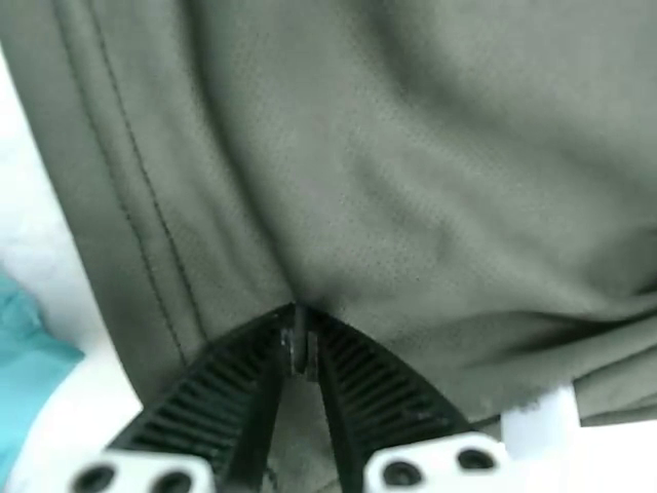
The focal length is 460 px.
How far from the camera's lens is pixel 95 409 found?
0.130m

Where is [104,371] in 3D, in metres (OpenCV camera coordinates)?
(-0.061, 0.034, 0.127)

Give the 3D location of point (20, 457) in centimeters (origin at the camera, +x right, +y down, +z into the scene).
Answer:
(-8.9, 6.1, 13.3)

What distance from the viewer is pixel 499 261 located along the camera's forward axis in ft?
0.399

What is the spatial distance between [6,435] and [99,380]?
0.097 feet

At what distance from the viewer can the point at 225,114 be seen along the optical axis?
4.29 inches

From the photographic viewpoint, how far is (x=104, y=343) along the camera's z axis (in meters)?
0.125

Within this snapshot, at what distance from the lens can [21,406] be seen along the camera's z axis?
0.124m

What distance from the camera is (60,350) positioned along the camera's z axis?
0.124 metres

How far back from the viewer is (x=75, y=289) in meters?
0.120

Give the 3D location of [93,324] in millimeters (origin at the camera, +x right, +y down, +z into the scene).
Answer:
(-62, 21, 123)

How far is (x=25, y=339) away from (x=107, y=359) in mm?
21

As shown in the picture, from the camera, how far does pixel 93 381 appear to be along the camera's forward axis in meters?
0.128

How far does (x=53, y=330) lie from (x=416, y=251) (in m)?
0.098

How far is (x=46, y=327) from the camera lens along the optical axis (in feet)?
0.405
